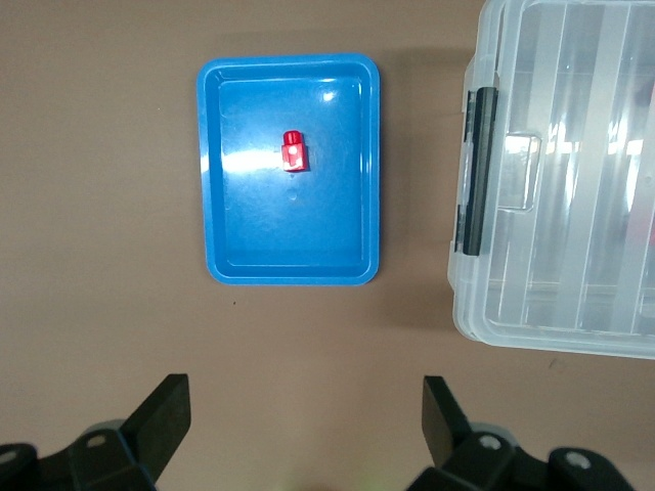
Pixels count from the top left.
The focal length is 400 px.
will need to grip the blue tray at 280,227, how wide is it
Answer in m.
roughly 0.265 meters
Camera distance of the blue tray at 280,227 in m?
Roughly 0.624 meters.
